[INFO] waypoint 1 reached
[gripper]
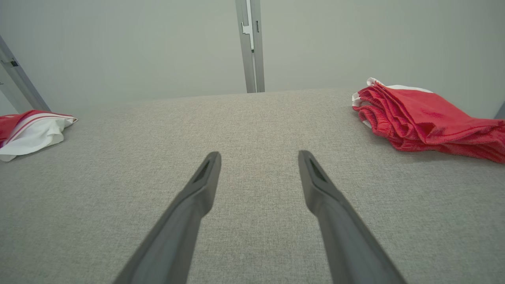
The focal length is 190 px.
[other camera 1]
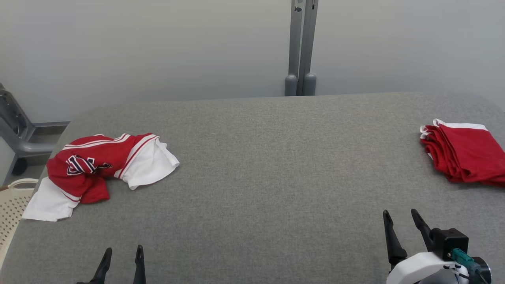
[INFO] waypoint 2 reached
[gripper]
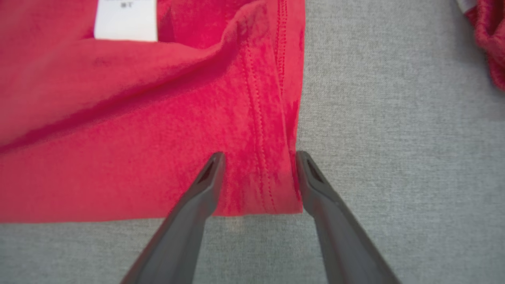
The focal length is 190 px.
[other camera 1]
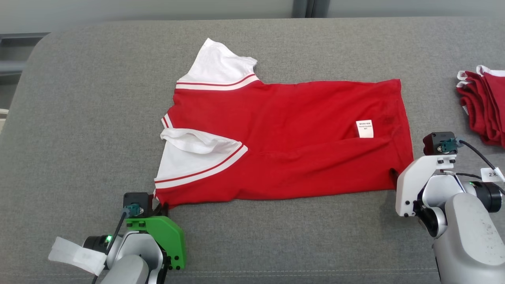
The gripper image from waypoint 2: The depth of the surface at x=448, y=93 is 4.6 in.
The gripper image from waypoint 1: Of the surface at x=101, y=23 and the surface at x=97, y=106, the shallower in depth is the surface at x=97, y=106.
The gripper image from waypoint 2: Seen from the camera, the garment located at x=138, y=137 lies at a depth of 4.3 in.
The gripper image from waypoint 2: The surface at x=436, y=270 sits 4.3 in from the camera.
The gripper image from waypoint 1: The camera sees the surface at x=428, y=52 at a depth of 26.0 in.
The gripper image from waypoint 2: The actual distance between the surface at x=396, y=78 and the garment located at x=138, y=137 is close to 6.2 in.
